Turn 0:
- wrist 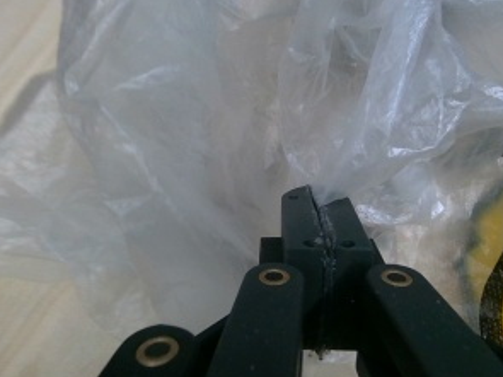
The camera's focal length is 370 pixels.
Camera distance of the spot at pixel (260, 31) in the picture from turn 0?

16.2 cm

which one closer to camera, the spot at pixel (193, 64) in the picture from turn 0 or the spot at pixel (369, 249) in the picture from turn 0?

The spot at pixel (369, 249) in the picture from turn 0

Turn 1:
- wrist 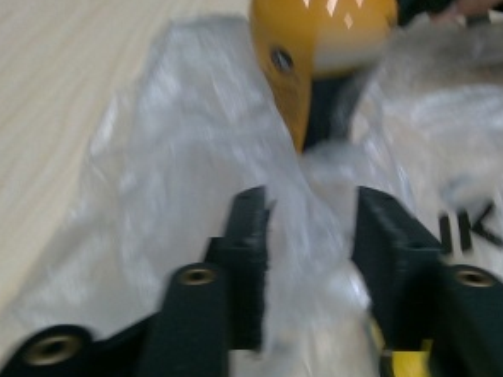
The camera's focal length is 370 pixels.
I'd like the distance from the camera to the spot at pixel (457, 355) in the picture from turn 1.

5.8 cm

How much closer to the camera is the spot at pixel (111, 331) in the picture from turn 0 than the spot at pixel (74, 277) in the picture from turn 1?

7.8 cm

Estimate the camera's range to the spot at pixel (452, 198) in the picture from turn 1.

21.0 cm

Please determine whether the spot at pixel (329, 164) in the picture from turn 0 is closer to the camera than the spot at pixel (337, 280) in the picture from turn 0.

No

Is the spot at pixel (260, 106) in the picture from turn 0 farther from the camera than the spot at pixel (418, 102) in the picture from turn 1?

No

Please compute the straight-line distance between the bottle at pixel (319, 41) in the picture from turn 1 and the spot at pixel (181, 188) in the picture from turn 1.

14.5 cm

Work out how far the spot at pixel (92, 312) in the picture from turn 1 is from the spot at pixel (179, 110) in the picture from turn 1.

14.9 cm

